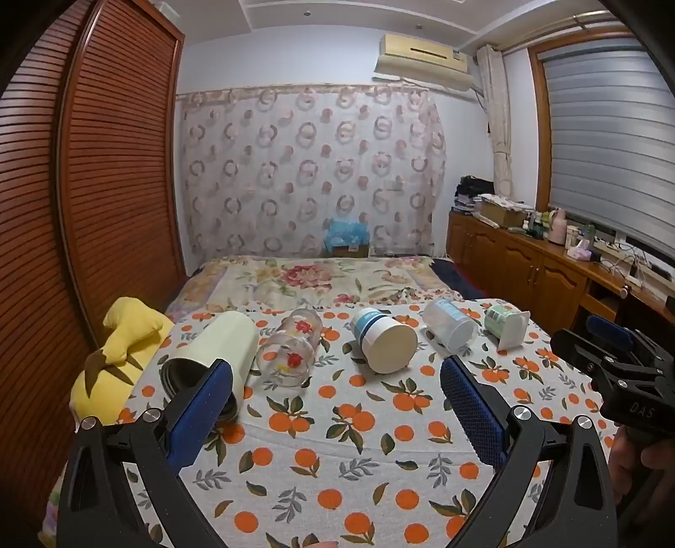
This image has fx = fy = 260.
The camera is separated from the wooden sideboard seen at (527, 261) by 130 centimeters.
Depth-wise, the yellow plush toy seen at (122, 337) exceeds the orange-print cloth seen at (337, 455) by 20 centimeters.
The cream tumbler seen at (214, 350) lies at roughly 24 centimeters from the camera.
As the crow flies, the floral bedspread seen at (321, 278) to the wooden sideboard seen at (527, 261) is 127 centimeters.
Between the translucent cup seen at (449, 324) and the orange-print cloth seen at (337, 455), the distance is 23 centimeters.
The z-distance from the camera to the floral bedspread seen at (321, 278) is 130 centimeters.
The translucent cup seen at (449, 324) is at a depth of 34 centimeters.
